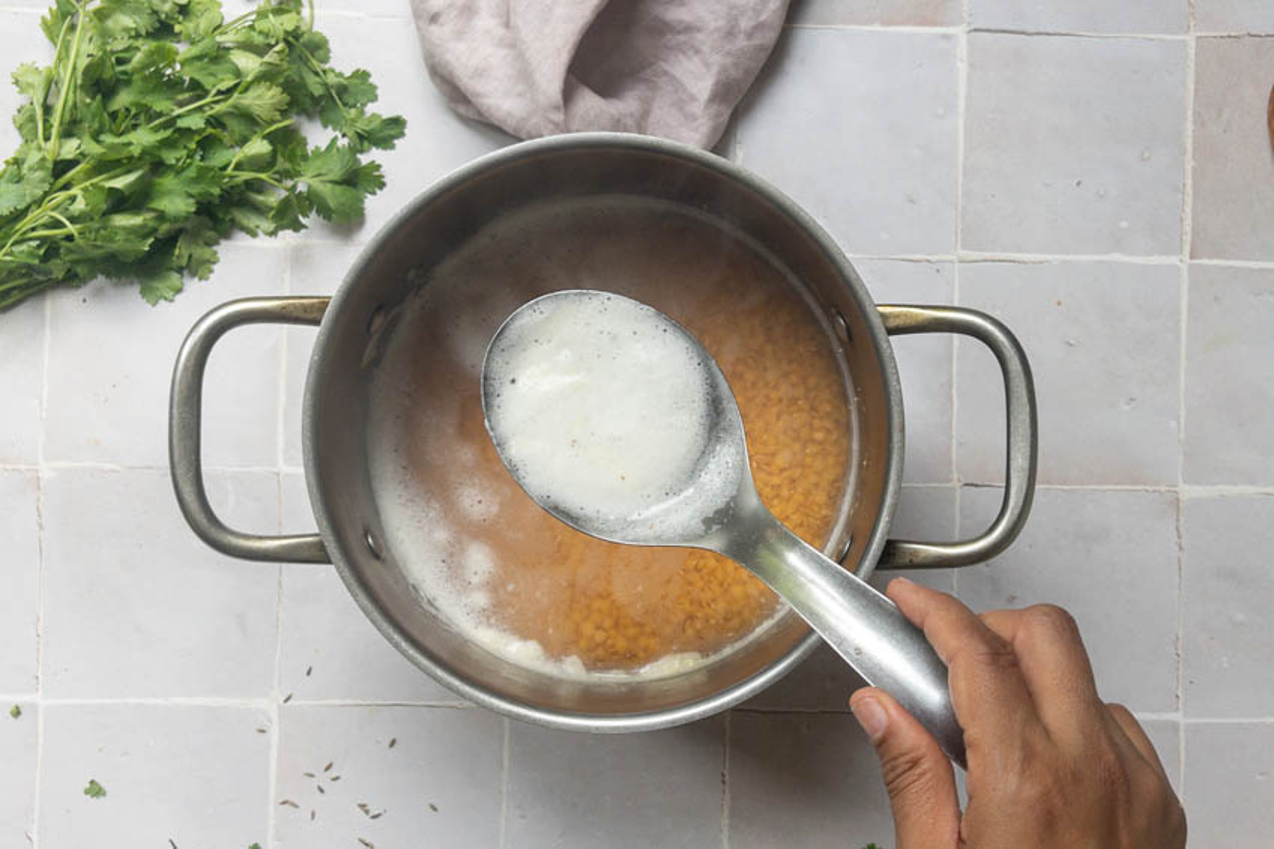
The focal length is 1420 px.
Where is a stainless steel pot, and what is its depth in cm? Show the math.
Pixel: (451, 230)
Edges: (175, 429), (1034, 404)
Size in the image = √((1034 − 175)² + (429 − 404)²) = 859 px
Real size ≈ 32.8 cm
Depth = focal length × real size ÷ size in the image = 1420 × 32.8 ÷ 859 = 54.2 cm
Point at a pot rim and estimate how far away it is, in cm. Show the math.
Pixel: (875, 335)
Edges: (532, 719), (690, 151)
Size in the image = √((690 − 532)² + (719 − 151)²) = 590 px
Real size ≈ 21.3 cm
Depth = focal length × real size ÷ size in the image = 1420 × 21.3 ÷ 590 = 51.3 cm
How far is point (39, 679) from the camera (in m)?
0.626
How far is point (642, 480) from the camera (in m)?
0.523
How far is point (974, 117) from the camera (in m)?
0.633
